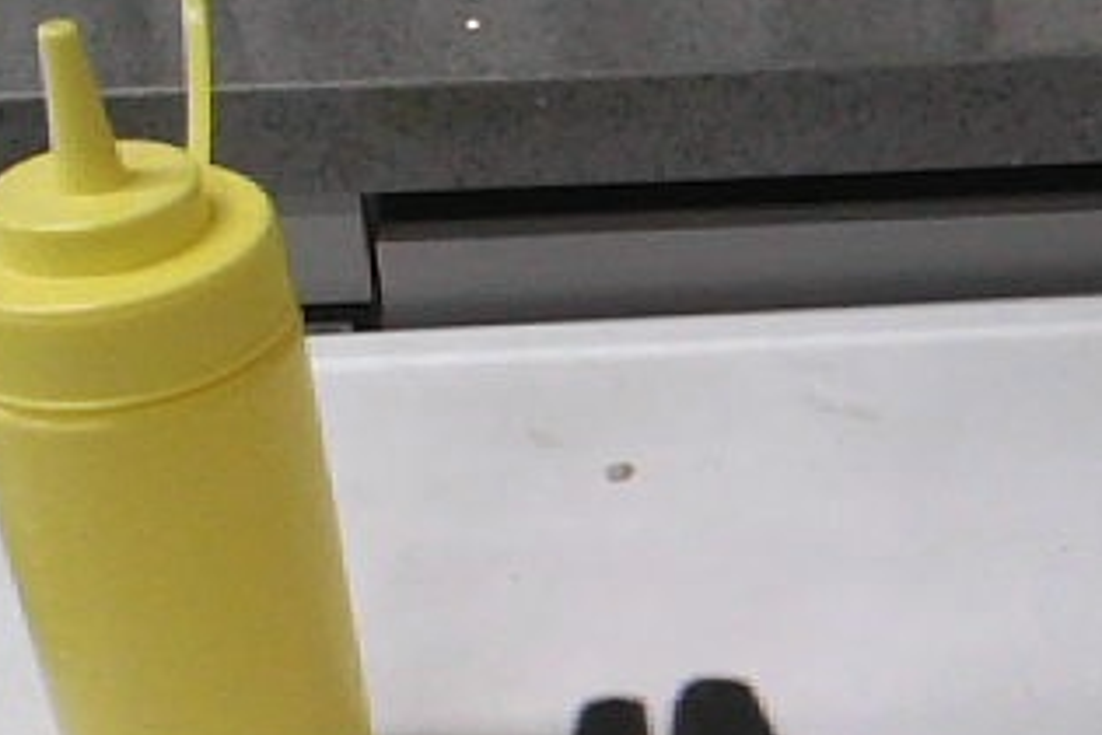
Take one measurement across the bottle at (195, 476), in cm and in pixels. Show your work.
Actual size ≈ 5.9 cm
Edge pixels: (0, 525), (319, 445)
Size in the image = √((319 − 0)² + (525 − 445)²) = 329 px
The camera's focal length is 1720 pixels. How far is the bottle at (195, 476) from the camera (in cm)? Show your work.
Depth = focal length × actual size ÷ size in the image = 1720 × 5.9 ÷ 329 = 30.8 cm
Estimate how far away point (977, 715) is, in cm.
43.2
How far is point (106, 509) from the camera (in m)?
0.308
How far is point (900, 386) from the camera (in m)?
0.563
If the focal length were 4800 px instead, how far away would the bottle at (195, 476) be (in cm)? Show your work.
Depth = focal length × actual size ÷ size in the image = 4800 × 5.9 ÷ 329 = 86.1 cm
